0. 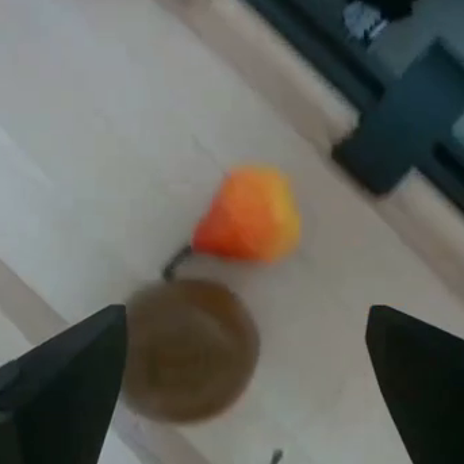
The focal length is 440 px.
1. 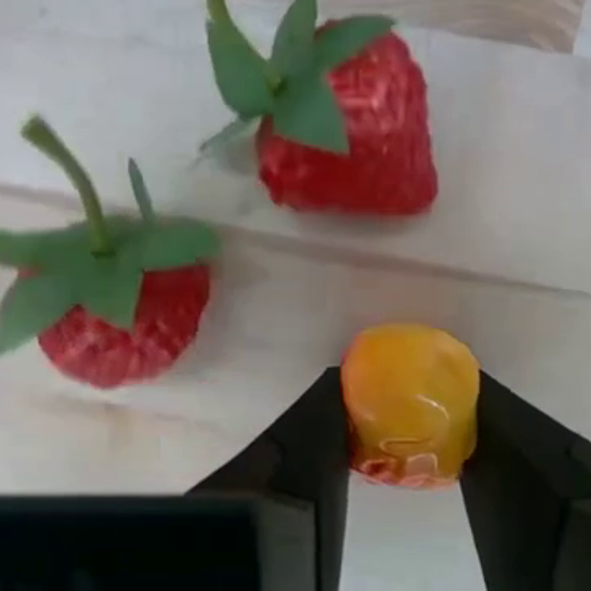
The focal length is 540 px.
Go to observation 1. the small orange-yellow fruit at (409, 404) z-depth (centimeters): 9
